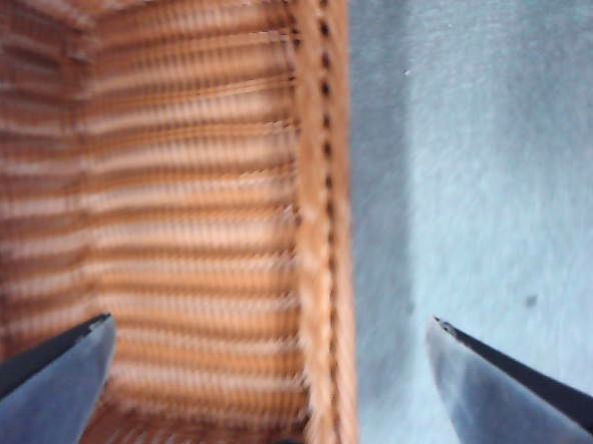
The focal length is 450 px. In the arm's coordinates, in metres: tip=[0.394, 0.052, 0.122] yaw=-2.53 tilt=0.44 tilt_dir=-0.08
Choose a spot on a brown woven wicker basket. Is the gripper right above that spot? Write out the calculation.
Brown woven wicker basket: pixel (157, 147)
Spot straight below the gripper: (319, 295)
Gap right in the picture ≈ -0.104 m
Gap up in the picture ≈ 0.064 m
Picture right, in the arm's axes = (cos(yaw), sin(yaw)) = (cos(-2.53), sin(-2.53)) = (-0.819, -0.574)
Picture up, in the arm's axes = (-sin(yaw), cos(yaw)) = (0.574, -0.819)
Move = gap right × picture right + gap up × picture up = -0.104 × (-0.819, -0.574) + 0.064 × (0.574, -0.819) = (0.122, 0.007) m
Target = tip + move = (0.394, 0.052) + (0.122, 0.007) = (0.516, 0.059) m
Length of the move = √(0.122² + 0.007²) = 0.122 m
Lined up (within 0.02 m)? 0.122 ≥ 0.02, so no
